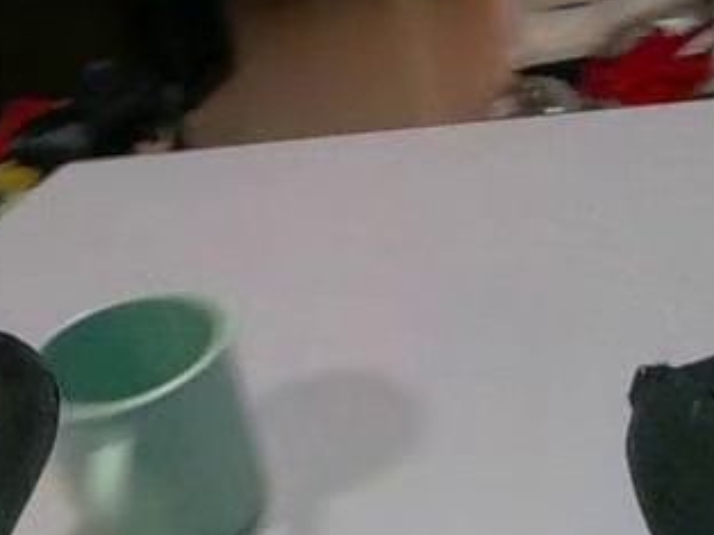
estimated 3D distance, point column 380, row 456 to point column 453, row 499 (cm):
4
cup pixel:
column 155, row 424
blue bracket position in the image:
No blue bracket visible
